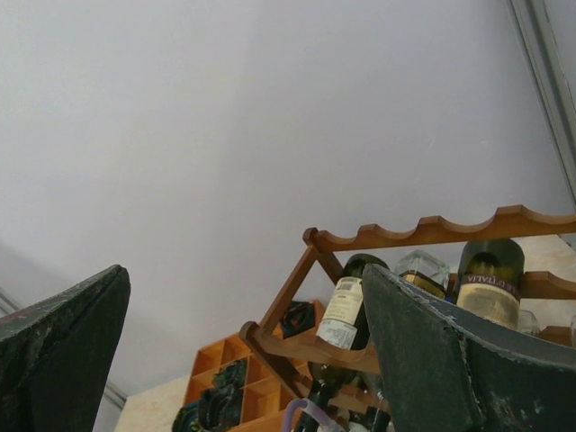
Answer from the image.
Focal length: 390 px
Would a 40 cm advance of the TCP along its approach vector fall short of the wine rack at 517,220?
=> no
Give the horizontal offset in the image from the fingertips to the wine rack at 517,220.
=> right 30.6 cm
